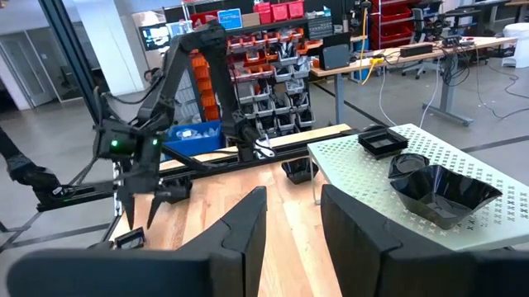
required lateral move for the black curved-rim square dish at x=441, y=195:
Right
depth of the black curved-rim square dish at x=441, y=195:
353 millimeters
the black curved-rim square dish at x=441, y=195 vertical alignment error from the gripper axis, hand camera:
Down by 125 millimeters
